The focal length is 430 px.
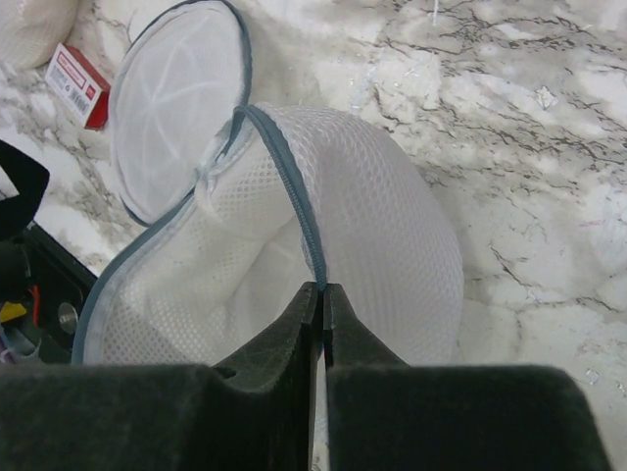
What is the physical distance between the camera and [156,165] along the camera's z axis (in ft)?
0.984

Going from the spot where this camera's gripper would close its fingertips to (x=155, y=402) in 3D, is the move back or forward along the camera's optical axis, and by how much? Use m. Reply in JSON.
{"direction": "back", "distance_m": 0.116}

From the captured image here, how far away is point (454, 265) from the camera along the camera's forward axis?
204 mm

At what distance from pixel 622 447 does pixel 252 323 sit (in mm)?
219

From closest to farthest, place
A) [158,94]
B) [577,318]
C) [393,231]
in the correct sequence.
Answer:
[393,231] < [577,318] < [158,94]

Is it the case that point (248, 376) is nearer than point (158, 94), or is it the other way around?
point (248, 376)

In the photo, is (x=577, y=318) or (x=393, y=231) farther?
(x=577, y=318)

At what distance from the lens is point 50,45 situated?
380 millimetres

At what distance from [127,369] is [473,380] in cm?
2.8

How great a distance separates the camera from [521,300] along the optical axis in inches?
8.51

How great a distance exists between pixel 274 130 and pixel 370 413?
136 mm

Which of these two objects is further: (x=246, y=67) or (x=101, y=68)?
(x=101, y=68)

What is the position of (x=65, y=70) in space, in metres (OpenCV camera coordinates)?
(-0.207, -0.138, 0.367)

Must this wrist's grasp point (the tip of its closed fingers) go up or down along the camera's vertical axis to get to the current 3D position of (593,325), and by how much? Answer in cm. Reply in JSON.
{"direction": "down", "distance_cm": 2.5}

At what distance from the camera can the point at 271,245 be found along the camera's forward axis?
266mm

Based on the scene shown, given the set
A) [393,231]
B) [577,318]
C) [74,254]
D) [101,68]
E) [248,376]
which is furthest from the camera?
[74,254]

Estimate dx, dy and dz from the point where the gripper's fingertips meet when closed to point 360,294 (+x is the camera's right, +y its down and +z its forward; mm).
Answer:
(16, 5, 22)

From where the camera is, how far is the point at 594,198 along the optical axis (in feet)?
0.641

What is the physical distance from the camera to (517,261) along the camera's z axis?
21.5 centimetres

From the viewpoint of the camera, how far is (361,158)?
170 millimetres

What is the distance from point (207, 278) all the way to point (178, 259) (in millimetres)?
22

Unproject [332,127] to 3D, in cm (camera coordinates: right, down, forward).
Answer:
(0.8, -4.2, 16.7)

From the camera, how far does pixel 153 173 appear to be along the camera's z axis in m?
0.304

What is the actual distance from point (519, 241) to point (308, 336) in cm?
16.2

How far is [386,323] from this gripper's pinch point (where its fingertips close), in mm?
47

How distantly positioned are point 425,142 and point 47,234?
0.382 meters

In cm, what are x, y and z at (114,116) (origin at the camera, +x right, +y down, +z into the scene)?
(-15.5, -9.3, 34.1)
